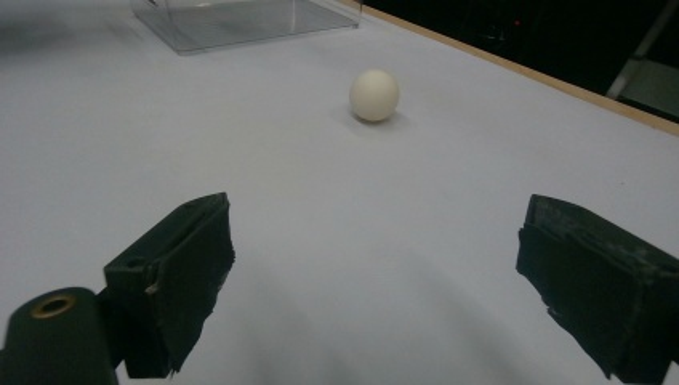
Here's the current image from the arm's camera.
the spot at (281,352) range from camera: 0.139 m
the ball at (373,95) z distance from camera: 0.260 m
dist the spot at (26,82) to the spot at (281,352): 0.316 m
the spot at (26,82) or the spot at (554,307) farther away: the spot at (26,82)
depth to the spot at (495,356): 0.145 m
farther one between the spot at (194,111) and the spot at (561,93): the spot at (561,93)
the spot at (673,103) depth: 1.232 m
